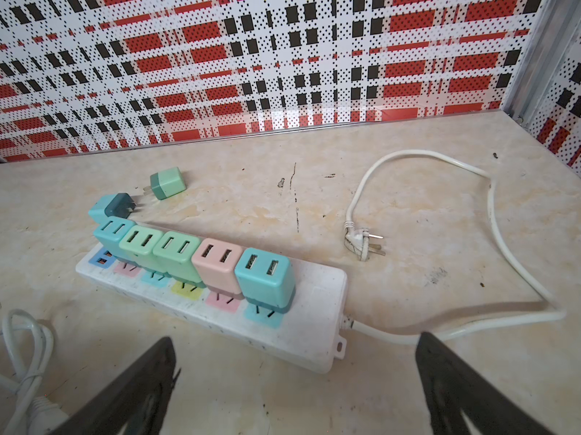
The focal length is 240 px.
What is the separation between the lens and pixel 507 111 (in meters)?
0.443

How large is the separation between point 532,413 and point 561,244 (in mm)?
163

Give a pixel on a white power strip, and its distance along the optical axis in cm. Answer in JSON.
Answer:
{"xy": [311, 297], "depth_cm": 21.2}

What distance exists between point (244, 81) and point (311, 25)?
0.517 ft

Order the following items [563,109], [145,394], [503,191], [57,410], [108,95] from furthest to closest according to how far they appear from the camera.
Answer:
1. [108,95]
2. [563,109]
3. [503,191]
4. [57,410]
5. [145,394]

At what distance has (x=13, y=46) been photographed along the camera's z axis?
0.463m

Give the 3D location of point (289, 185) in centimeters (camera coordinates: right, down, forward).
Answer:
(-0.1, -4.5, 36.8)

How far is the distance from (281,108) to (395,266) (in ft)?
1.313

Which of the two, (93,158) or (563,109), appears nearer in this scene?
(563,109)

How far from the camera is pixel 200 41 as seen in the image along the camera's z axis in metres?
0.442

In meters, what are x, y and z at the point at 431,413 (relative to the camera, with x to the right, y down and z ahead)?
(0.048, 0.063, 0.085)

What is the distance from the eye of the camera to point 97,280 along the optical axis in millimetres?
273

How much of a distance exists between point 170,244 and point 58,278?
0.730 ft

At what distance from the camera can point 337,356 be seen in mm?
204

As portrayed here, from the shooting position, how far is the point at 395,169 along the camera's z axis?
35.5 cm

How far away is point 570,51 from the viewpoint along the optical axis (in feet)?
1.173

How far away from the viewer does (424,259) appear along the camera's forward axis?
25.3cm

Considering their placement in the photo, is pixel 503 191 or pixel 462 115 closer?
pixel 503 191
